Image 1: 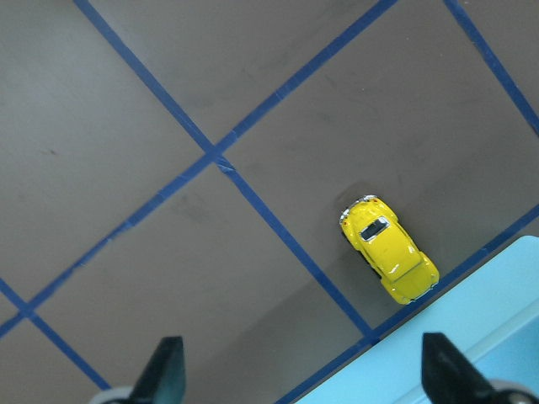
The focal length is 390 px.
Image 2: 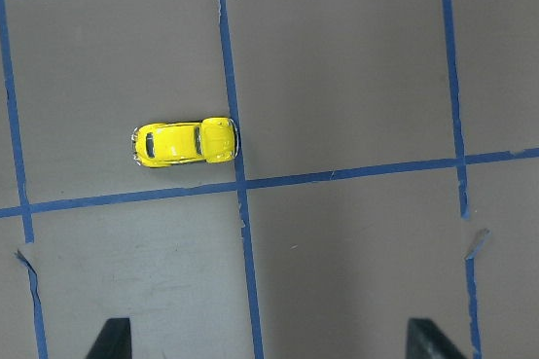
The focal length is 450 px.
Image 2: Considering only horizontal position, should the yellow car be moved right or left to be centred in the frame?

right

